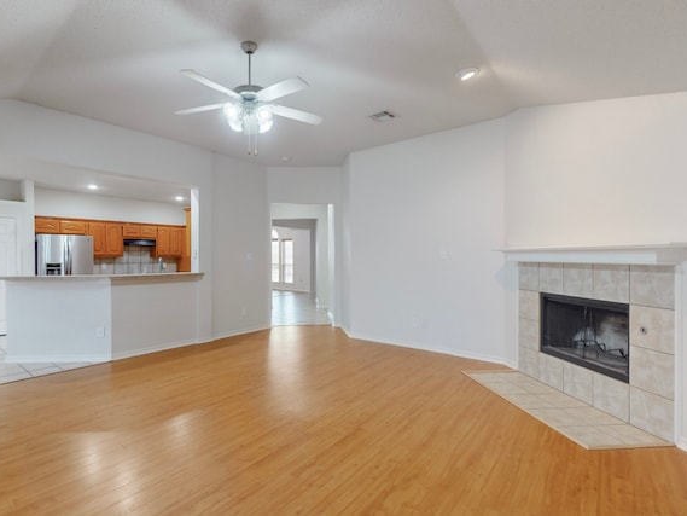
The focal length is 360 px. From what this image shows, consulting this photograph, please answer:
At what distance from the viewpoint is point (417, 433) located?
8.34 feet

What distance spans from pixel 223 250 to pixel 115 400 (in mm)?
2789

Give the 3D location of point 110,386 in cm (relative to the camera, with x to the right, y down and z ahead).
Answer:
(-223, 123, 354)

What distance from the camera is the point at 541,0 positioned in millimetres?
1844

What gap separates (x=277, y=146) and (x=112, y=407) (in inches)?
143

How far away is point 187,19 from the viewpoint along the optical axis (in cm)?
227

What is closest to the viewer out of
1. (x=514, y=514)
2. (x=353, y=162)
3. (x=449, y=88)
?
(x=514, y=514)

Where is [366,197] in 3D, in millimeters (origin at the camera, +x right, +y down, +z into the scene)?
(348, -899, 5378)

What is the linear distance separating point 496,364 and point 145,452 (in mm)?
3457

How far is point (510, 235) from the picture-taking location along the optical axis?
3.92 m

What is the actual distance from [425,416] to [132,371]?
10.4 feet

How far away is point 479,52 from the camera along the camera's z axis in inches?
101

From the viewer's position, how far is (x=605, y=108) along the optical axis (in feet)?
9.51

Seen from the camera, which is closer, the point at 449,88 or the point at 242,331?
the point at 449,88

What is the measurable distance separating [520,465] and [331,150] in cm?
444

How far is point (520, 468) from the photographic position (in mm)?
2113

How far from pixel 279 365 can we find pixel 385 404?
5.06 feet

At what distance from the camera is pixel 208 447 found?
240cm

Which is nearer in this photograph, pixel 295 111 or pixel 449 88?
pixel 295 111

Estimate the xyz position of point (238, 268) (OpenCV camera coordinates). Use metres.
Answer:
(-1.68, 0.17, 5.86)

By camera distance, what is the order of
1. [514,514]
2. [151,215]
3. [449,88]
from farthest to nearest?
[151,215], [449,88], [514,514]

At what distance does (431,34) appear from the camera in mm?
2373
